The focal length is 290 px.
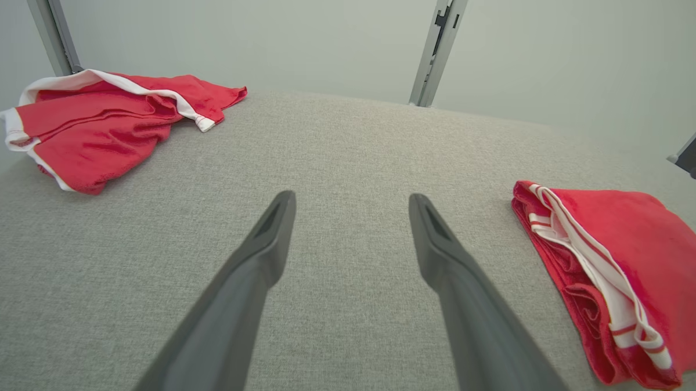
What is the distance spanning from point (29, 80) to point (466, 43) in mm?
1096

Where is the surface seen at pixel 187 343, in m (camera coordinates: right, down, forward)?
(-0.032, 0.030, 0.056)

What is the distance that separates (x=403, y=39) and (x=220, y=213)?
0.754m

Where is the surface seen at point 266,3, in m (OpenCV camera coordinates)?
(-0.210, -0.499, 0.700)

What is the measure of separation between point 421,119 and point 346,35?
1.508 feet

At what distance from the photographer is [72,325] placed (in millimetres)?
168

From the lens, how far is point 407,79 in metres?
0.854

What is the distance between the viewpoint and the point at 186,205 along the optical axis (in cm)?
24.3

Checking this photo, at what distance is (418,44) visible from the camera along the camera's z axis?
0.791 meters

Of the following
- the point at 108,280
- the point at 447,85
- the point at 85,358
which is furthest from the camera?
the point at 447,85

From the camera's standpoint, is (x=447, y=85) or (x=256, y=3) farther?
(x=447, y=85)

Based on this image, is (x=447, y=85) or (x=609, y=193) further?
(x=447, y=85)

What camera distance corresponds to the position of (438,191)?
30.8 centimetres

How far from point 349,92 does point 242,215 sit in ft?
2.332

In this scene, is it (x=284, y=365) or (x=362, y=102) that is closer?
(x=284, y=365)

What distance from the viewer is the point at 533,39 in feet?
2.577

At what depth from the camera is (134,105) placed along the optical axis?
0.947 feet

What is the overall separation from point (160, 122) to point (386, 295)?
28.8 cm

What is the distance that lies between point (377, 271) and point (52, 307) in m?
0.223

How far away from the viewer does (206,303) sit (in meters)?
0.064

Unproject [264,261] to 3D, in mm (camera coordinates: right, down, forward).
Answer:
(-23, 18, 77)

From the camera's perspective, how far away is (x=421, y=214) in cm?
9.4

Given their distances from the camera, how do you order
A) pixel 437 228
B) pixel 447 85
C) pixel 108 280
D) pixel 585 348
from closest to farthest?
pixel 437 228
pixel 108 280
pixel 585 348
pixel 447 85
